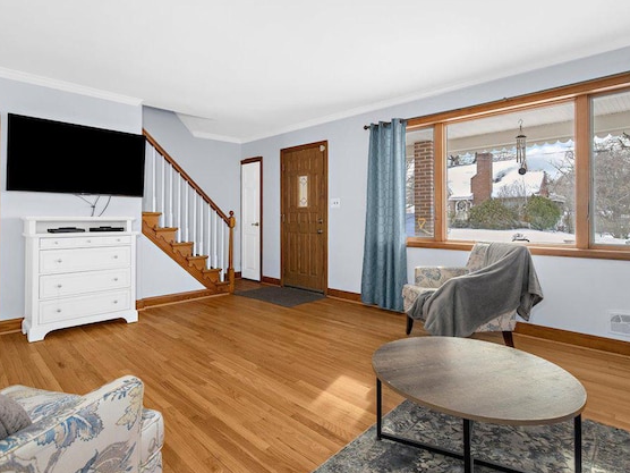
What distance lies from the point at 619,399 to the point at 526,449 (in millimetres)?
1012

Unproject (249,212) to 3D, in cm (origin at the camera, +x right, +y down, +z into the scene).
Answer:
(-118, -43, 657)

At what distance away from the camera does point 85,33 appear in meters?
2.74

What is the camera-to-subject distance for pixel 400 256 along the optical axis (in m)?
4.26

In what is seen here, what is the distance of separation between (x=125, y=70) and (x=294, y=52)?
1646mm

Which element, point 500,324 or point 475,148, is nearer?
point 500,324

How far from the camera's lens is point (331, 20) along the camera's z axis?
2.66 metres

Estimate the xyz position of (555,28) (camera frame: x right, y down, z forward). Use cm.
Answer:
(177, -153, 283)

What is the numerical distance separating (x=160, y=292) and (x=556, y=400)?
4.32m

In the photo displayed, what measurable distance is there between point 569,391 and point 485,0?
2.35 meters

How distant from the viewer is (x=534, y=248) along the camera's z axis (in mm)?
3527

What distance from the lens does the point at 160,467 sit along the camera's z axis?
4.14ft

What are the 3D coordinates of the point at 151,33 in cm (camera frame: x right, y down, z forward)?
(-125, -154, 276)

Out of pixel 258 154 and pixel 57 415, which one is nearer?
pixel 57 415

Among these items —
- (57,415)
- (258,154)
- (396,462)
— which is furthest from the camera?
(258,154)

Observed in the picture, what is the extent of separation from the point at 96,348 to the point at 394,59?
362 cm

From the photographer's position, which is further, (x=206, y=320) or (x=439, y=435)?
(x=206, y=320)

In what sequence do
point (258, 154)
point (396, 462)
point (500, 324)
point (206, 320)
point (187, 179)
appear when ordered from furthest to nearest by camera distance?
point (258, 154) > point (187, 179) > point (206, 320) > point (500, 324) > point (396, 462)

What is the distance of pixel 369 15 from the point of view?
8.51 ft

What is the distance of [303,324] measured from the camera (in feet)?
12.7

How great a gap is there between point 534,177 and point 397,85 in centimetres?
164

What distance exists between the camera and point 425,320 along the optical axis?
10.0 ft

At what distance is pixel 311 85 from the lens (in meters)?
3.93
